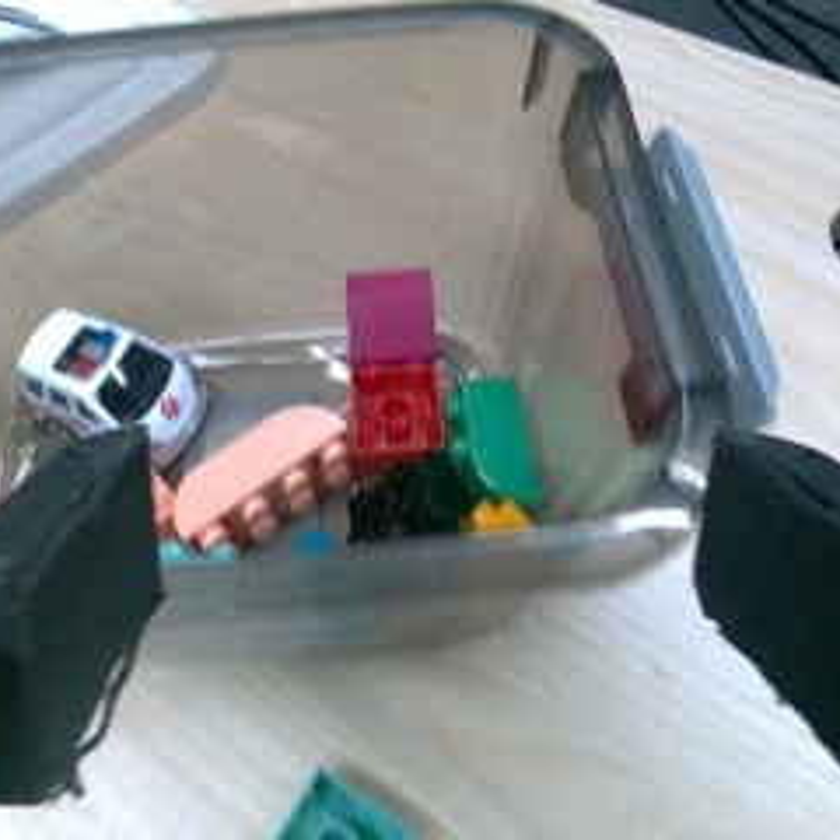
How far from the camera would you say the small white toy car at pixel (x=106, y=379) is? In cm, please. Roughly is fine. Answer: 26 cm
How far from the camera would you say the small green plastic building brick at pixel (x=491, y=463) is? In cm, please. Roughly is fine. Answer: 24 cm
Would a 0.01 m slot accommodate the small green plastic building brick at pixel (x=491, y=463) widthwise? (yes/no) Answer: No
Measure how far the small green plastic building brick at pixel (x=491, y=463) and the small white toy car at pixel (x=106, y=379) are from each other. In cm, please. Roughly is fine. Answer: 13 cm
